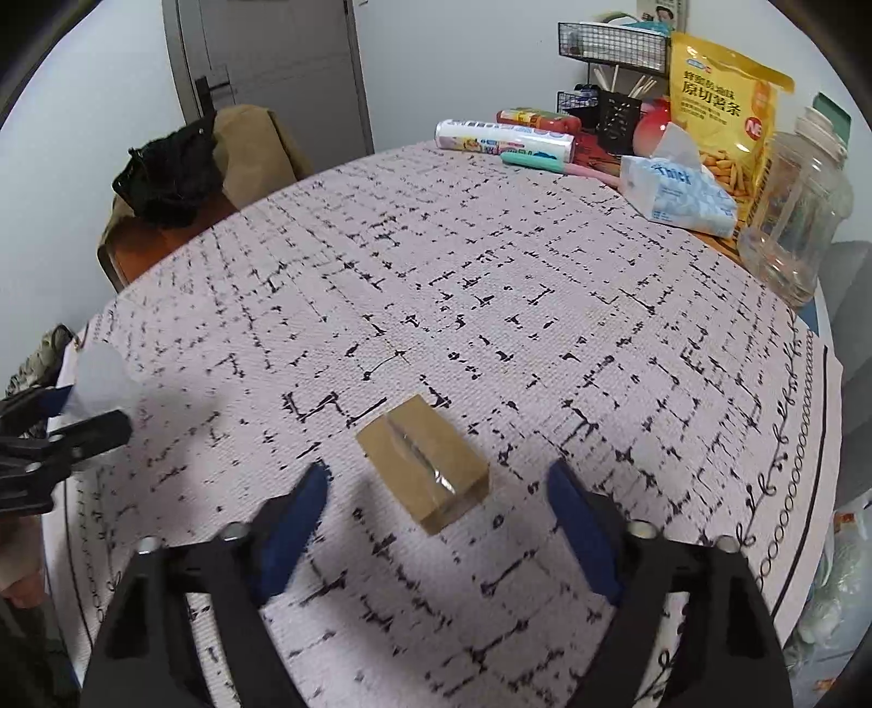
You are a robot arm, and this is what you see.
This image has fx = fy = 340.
Point to the tissue pack, then give the depth in centimetres. (674,190), 23.8 centimeters
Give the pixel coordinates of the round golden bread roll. Not visible.
is there a wrapped roll here
Return a boolean. True
